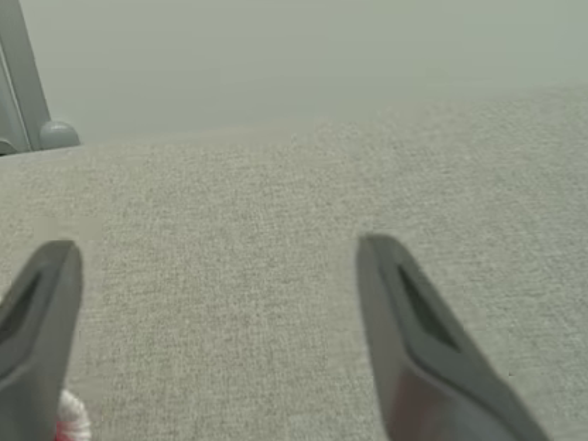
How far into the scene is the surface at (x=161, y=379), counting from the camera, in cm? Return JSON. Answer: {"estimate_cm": 22.7}
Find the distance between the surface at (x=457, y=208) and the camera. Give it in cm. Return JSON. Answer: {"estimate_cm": 30.8}
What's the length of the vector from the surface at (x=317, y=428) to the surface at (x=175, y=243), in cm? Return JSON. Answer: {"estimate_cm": 11.2}
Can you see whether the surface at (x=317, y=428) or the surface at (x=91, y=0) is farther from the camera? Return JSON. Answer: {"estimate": "surface at (x=91, y=0)"}
